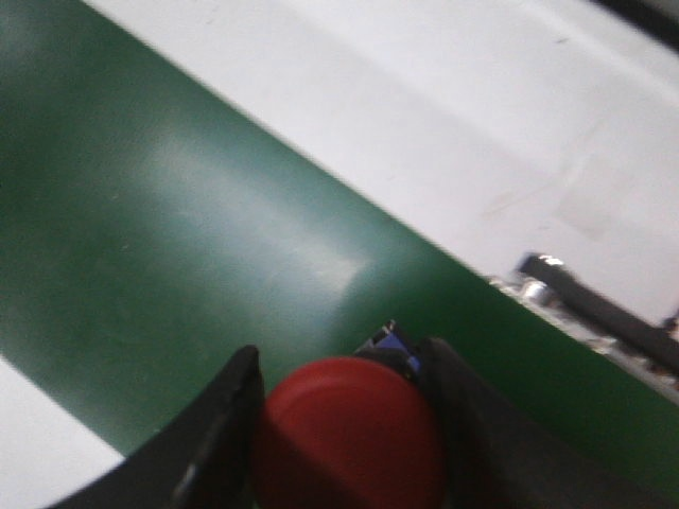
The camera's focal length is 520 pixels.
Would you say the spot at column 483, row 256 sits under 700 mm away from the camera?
yes
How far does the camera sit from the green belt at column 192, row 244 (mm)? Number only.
231
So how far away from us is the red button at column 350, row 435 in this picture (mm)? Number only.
89
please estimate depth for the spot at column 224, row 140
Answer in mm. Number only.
234
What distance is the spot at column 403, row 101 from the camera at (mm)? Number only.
302
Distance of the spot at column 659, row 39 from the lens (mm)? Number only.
292
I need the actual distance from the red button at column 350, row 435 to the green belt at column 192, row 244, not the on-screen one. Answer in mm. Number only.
160
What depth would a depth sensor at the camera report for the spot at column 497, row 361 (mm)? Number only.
213
